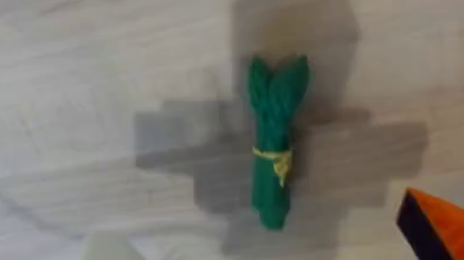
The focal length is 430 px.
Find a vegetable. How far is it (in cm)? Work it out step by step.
Position in the image: (275, 142)
Endpoints: (278, 64), (278, 229)
Span in the image = 229 - 64 = 165 px
Actual span ≈ 10.1 cm
Distance = focal length · actual span / span in the image = 430 · 10.1 / 165 = 26.3 cm
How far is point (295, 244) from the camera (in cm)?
30.5
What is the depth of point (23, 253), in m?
0.31
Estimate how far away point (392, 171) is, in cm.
28.2
